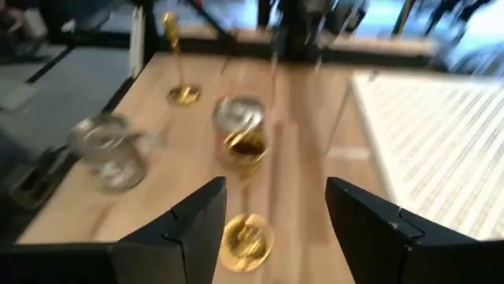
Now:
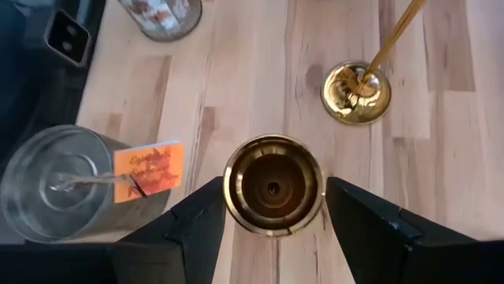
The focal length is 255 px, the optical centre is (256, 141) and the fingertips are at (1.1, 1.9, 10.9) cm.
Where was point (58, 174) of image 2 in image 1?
out of view
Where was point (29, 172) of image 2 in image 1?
out of view
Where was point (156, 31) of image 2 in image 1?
[106, 186]
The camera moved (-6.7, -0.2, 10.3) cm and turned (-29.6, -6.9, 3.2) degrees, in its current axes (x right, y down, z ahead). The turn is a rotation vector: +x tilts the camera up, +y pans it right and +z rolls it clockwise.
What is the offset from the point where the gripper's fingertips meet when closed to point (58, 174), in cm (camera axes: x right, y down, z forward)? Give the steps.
Match in image 1: out of view, so can't triangulate
Depth by eye ~ 16.7 cm
Right of the camera ~ -13.2 cm
Down from the camera ~ 2.2 cm
Offset = (right, down, depth) - fingertips = (-13.2, 2.2, 16.7) - (1.1, 1.9, 10.9) = (-14.3, 0.3, 5.8) cm
Between the fingers? no
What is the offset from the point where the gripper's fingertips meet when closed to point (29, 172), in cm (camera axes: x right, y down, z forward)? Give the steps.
Match in image 1: out of view, so can't triangulate
Depth by eye ~ 16.8 cm
Right of the camera ~ -15.2 cm
Down from the camera ~ 2.0 cm
Offset = (right, down, depth) - fingertips = (-15.2, 2.0, 16.8) - (1.1, 1.9, 10.9) = (-16.3, 0.1, 5.9) cm
Between the fingers? no
